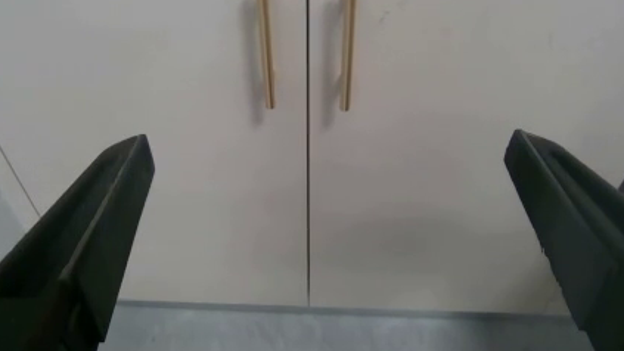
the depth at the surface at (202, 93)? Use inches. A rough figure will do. Somewhere near 22in.
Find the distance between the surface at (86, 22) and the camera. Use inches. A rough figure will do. The depth is 19in.
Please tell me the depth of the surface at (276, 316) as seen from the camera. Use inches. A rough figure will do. Maybe 40in.
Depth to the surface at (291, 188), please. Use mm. Roughly 676mm.
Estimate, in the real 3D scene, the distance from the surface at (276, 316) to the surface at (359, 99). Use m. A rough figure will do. Estimated: 0.61m.
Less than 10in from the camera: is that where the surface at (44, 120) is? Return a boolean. false
